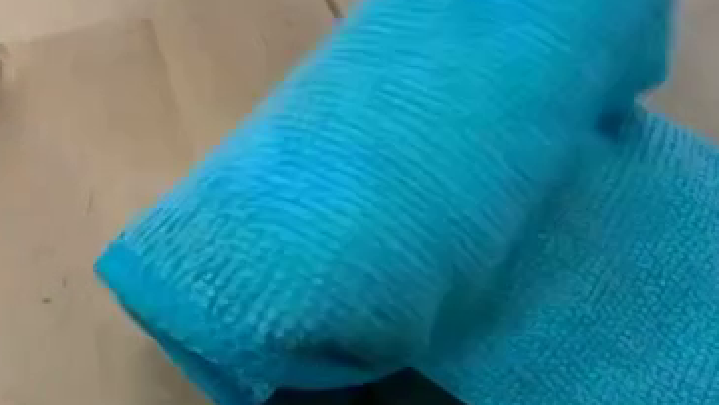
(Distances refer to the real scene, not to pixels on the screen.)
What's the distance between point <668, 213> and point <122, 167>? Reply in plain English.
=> It comes to 107 mm.
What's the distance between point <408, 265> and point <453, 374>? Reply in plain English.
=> It comes to 32 mm.
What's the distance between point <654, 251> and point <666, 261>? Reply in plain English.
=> It comes to 3 mm.
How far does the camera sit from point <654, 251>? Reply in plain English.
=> 125 mm or so.
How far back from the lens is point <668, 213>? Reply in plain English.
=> 129 mm or so.
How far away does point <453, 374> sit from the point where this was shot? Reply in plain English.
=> Around 106 mm.
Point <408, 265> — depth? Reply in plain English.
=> Roughly 83 mm from the viewpoint.
